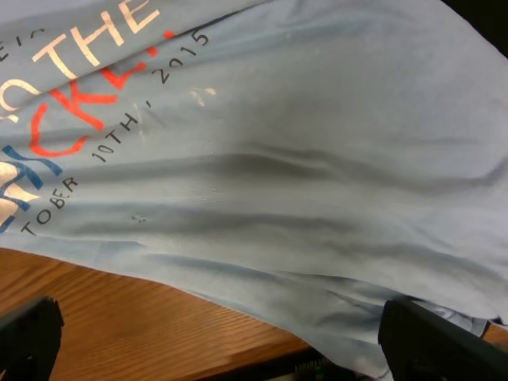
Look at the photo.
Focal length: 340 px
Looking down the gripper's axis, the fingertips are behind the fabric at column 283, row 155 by 0.208 m.
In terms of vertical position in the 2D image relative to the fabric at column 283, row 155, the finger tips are further down.
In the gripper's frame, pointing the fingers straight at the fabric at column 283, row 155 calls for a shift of 0.052 m to the right and 0.024 m down.
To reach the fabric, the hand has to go right.
